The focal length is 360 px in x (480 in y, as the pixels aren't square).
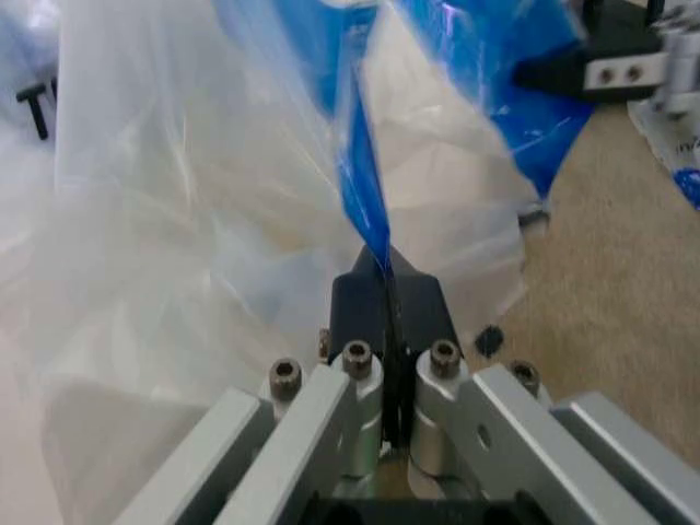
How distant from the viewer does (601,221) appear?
775mm

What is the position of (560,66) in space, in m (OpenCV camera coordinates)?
(0.117, -0.082, 0.193)

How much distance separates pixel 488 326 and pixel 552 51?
21.76 inches

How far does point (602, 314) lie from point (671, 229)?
234mm

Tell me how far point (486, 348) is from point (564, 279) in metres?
0.212

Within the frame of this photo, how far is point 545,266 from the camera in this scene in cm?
74.1

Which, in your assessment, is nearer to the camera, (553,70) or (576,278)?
(553,70)

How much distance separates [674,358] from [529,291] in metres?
0.229

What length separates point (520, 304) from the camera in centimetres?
70.5

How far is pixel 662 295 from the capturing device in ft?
2.131

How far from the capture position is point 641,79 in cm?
18.8

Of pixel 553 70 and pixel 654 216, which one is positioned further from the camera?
pixel 654 216

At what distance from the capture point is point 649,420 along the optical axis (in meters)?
0.548

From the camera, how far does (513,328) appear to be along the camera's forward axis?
678mm

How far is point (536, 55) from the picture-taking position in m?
0.195

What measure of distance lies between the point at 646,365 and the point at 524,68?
0.600 metres

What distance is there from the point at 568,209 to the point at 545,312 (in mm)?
244

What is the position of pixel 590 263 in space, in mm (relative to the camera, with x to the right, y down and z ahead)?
(498, -5, 723)

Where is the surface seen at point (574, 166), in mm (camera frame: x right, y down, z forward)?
(571, -186, 884)

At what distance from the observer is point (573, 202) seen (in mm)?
822
